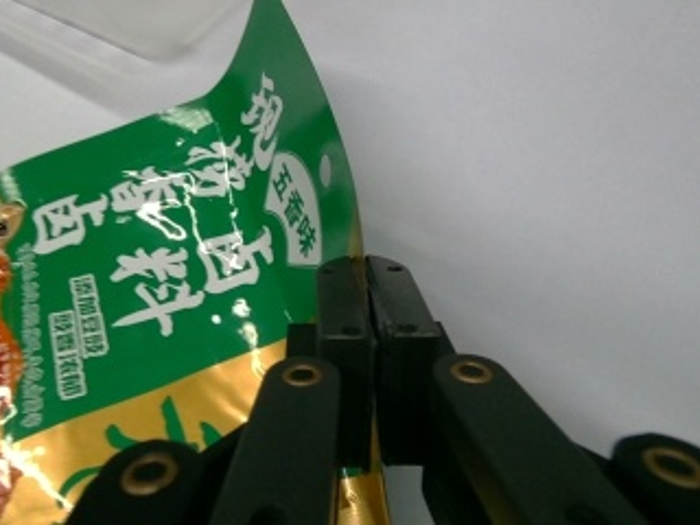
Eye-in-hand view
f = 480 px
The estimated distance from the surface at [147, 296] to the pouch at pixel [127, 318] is 0.3 inches.
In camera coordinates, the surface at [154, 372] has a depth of 5.2 inches.
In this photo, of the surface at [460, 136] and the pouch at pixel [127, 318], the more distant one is the surface at [460, 136].
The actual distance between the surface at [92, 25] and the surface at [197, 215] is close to 5.8 inches.
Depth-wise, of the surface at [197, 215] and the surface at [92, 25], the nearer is the surface at [197, 215].
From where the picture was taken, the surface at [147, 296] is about 5.6 inches away.
